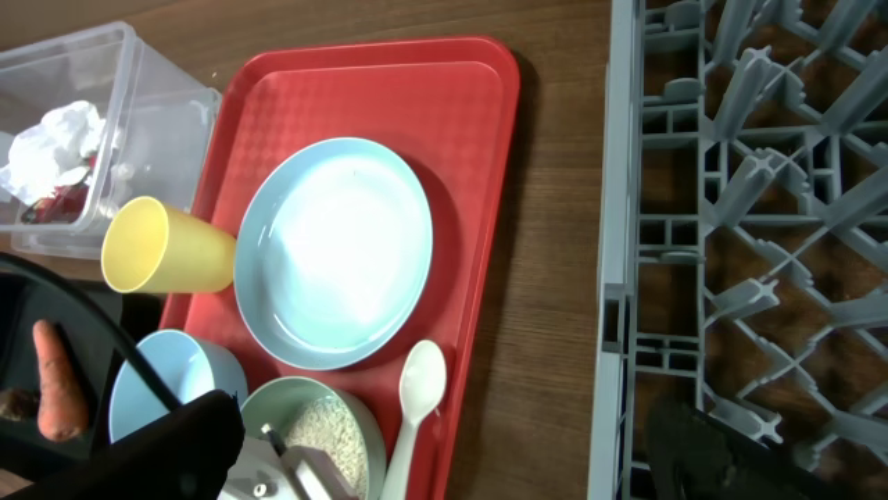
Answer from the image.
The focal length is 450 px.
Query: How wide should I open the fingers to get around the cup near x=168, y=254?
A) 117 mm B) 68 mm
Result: B) 68 mm
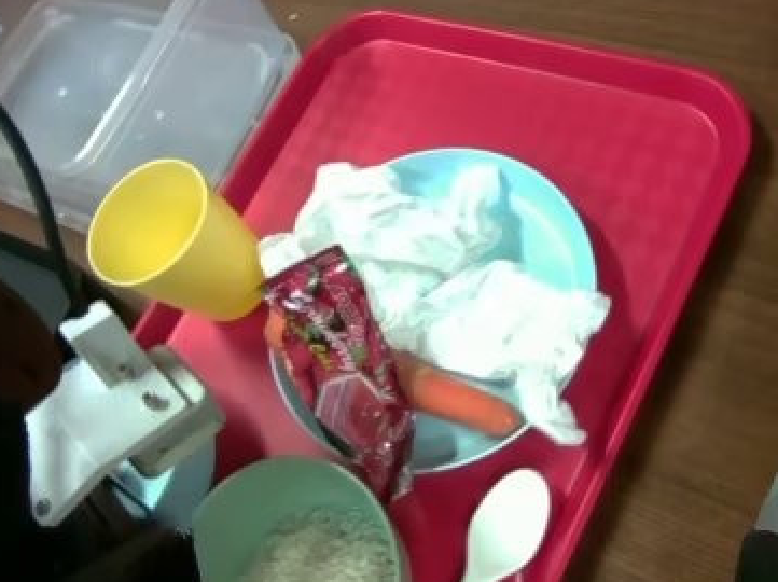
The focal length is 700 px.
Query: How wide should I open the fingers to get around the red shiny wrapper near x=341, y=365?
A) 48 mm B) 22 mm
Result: A) 48 mm
